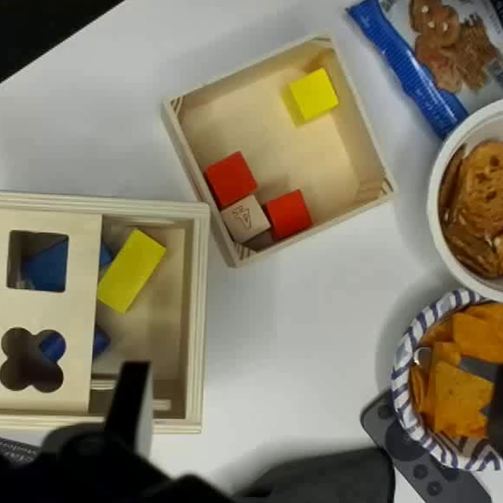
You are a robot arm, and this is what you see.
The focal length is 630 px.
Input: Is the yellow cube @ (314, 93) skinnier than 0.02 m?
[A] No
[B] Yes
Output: A
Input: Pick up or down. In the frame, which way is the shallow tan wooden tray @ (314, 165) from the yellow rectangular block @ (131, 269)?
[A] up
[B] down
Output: A
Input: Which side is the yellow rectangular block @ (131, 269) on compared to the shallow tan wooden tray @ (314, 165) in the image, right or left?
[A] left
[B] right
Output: A
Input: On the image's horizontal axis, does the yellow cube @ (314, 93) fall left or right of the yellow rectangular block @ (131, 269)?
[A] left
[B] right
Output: B
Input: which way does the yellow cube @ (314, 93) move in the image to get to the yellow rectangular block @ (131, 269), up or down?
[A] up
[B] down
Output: B
